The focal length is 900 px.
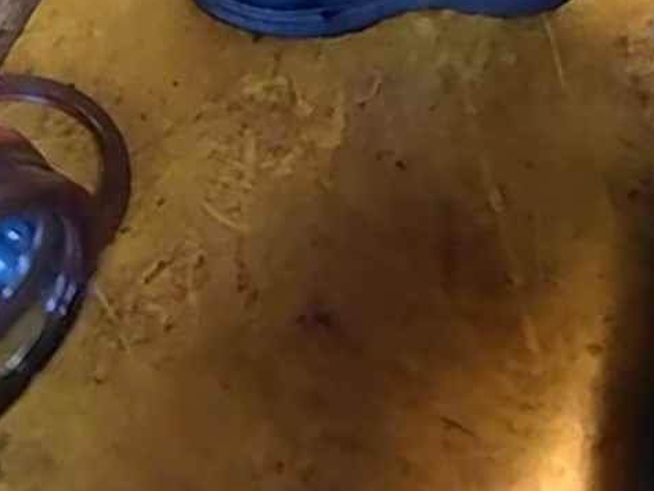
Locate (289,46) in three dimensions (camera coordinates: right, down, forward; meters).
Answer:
(-0.026, -0.134, 0.598)

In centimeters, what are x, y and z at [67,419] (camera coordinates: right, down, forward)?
(-14.2, 9.4, 49.0)

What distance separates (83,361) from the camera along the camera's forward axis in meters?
0.502

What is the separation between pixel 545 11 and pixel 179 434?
1.218 ft

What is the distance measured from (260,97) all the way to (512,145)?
0.534 ft

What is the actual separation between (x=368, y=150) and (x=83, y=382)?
0.223 meters

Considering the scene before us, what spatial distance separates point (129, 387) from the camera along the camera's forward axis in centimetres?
49.9

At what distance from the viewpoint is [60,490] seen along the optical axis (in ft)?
1.564

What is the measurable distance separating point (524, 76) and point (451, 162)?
0.084 meters

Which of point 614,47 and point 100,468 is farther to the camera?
point 614,47

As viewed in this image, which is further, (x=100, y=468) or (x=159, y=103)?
(x=159, y=103)

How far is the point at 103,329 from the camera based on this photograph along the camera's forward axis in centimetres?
51.0

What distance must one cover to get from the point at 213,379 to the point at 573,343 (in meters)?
0.205

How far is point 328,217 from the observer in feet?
1.800

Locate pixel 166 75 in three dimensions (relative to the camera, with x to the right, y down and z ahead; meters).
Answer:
(-0.106, -0.112, 0.582)

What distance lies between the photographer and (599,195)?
22.27 inches

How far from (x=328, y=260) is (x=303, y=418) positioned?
9.4cm

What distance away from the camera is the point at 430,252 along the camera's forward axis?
0.547m

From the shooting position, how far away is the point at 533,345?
526mm

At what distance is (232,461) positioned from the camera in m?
0.490

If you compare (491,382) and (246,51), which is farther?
(246,51)
